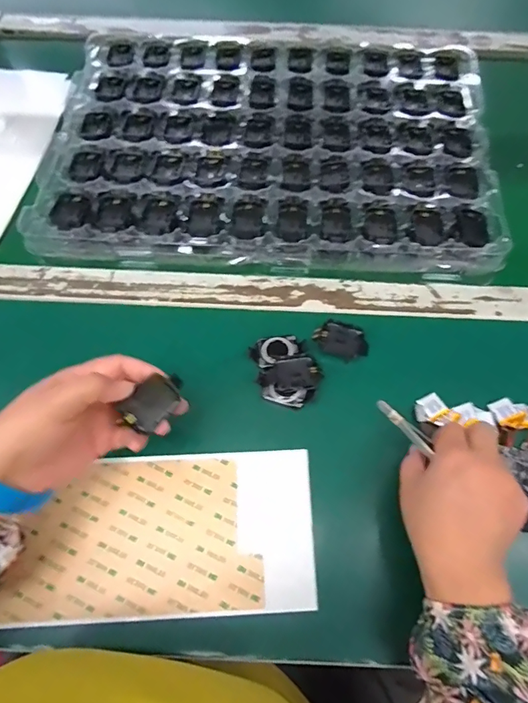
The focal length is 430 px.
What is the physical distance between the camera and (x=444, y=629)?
0.853 ft

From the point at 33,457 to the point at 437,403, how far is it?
12.74 inches

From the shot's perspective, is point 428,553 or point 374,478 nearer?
point 428,553

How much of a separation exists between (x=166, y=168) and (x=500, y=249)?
36.3cm

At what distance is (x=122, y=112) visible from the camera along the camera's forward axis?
1.741 ft

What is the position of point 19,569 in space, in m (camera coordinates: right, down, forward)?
(-0.194, 0.174, 0.341)

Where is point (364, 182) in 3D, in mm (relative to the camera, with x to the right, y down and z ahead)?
(111, -184, 471)

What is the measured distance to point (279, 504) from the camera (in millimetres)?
354

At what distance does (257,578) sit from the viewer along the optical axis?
33.0 centimetres

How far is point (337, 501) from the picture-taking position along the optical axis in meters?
0.374

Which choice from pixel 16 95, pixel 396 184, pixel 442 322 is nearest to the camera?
pixel 442 322

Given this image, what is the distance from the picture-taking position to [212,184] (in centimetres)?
47.6

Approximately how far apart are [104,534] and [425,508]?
25.5 cm

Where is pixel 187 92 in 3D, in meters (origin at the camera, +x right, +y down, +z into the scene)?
(-0.091, -0.313, 0.541)

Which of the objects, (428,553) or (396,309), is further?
(396,309)

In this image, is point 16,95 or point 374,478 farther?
point 16,95

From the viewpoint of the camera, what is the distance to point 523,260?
528 mm

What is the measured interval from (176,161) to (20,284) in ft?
0.695

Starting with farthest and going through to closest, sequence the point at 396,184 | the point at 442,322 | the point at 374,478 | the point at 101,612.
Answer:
the point at 396,184 → the point at 442,322 → the point at 374,478 → the point at 101,612

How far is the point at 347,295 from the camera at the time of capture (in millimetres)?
444

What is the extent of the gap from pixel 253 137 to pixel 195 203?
0.117 metres

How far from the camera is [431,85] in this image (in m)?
0.539

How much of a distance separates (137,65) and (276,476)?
535mm
